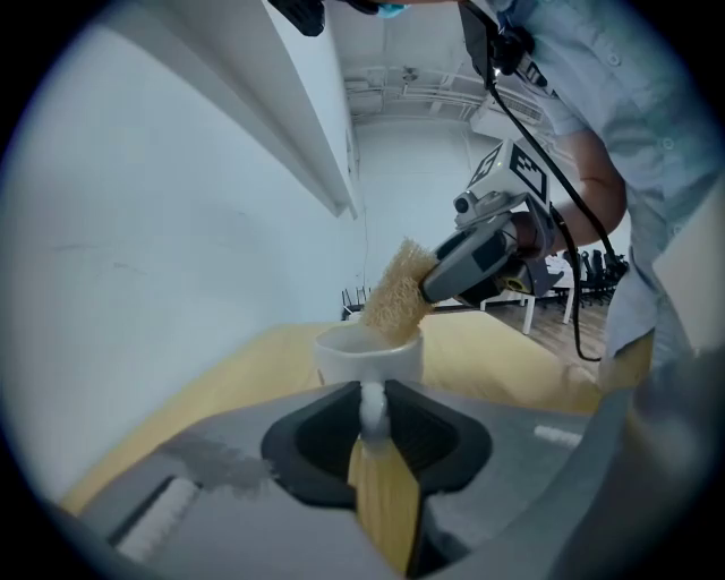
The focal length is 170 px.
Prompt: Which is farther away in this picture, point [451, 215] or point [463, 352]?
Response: I think point [451, 215].

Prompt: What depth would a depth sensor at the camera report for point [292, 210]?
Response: The depth is 26 inches.

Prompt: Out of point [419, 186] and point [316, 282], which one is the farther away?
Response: Point [419, 186] is the more distant one.

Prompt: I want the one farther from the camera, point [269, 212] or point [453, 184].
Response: Point [453, 184] is further away.

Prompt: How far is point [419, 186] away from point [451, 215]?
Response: Roughly 23 inches.

